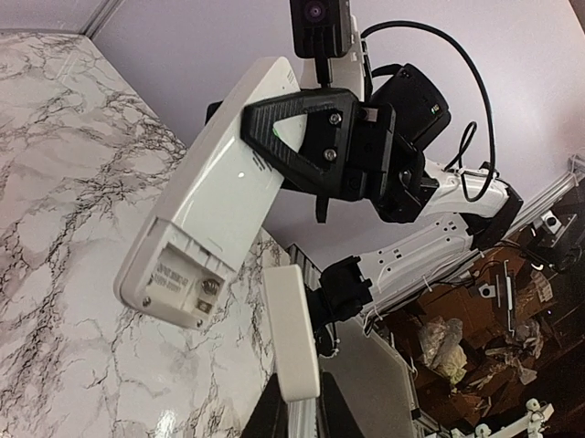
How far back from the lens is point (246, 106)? approx. 11.9 centimetres
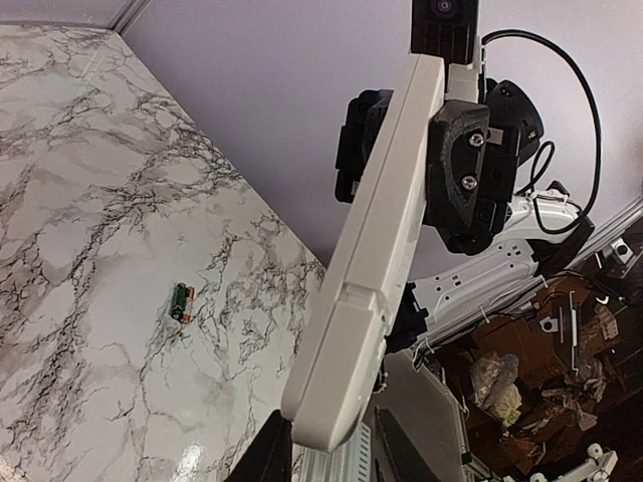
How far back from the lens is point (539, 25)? approx. 45.6 centimetres
